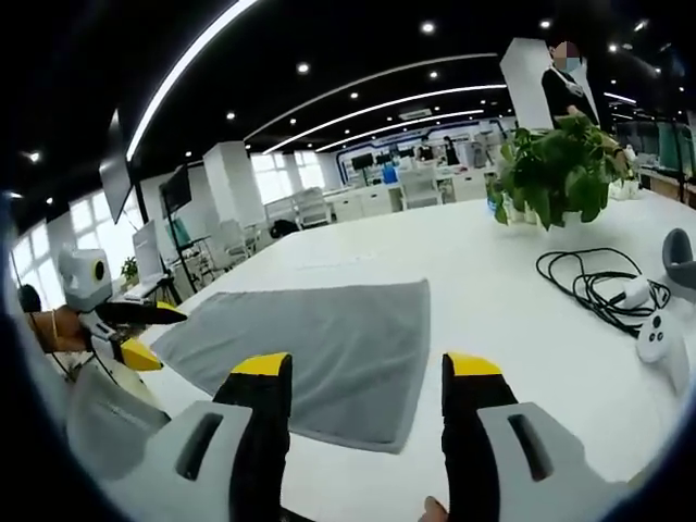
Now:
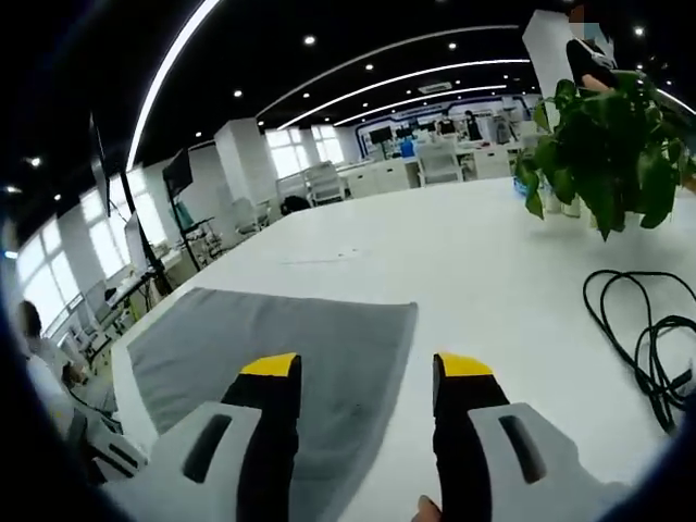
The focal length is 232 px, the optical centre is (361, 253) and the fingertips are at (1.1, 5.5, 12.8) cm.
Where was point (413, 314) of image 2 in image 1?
[427, 287]
